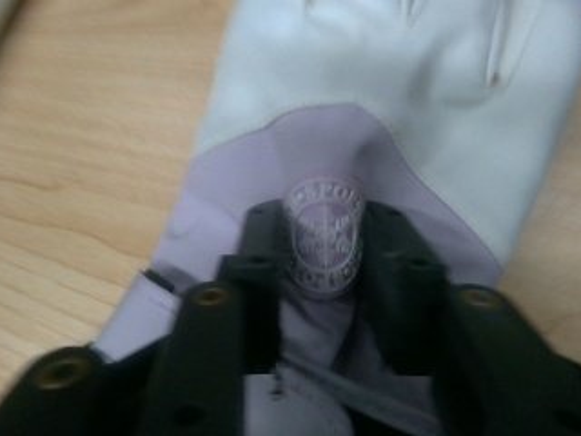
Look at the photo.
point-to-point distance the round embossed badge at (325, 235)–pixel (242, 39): 9.7 centimetres
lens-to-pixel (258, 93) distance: 14.7 centimetres
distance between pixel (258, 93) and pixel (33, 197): 10.6 centimetres
